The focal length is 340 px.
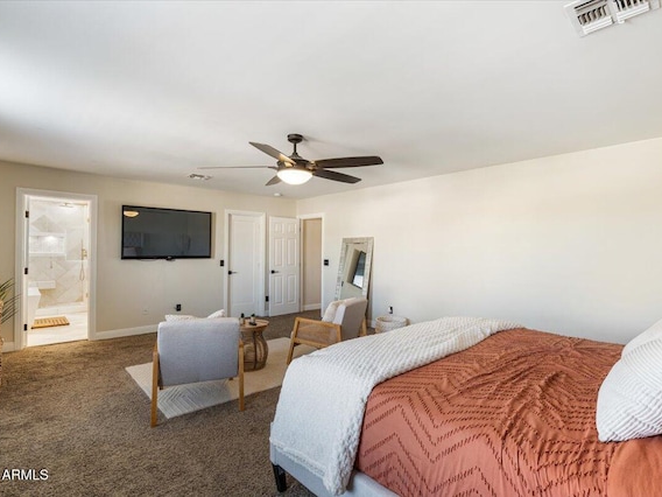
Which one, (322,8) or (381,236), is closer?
(322,8)

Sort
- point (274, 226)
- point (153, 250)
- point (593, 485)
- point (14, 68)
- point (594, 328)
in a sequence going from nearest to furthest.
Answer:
point (593, 485) < point (14, 68) < point (594, 328) < point (153, 250) < point (274, 226)

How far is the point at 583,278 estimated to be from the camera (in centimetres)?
364

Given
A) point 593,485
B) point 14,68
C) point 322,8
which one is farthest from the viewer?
point 14,68

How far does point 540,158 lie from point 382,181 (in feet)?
7.19

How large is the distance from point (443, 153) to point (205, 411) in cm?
351

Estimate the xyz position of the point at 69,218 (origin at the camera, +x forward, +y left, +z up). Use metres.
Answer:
(7.54, 5.65, 0.64)

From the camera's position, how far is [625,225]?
3.38 m

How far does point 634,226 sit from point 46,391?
5885mm

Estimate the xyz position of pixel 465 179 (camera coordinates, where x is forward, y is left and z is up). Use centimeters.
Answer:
(468, -184, 95)

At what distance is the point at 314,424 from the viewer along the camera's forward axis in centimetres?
170

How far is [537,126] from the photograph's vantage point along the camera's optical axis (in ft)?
9.88

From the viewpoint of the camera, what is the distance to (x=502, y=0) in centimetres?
155

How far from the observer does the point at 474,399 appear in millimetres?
1518

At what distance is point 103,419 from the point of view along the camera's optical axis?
2774mm

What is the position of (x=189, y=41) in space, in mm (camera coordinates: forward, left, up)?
(1872, 763, 1116)

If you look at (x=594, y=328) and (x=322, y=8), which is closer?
(x=322, y=8)

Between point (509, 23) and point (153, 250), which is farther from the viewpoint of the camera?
point (153, 250)

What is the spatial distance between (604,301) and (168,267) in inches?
238

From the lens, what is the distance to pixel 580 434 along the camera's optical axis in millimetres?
1251

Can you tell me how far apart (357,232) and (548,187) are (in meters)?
3.09

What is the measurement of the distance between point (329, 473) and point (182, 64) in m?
2.37

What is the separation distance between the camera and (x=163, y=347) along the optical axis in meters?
2.73
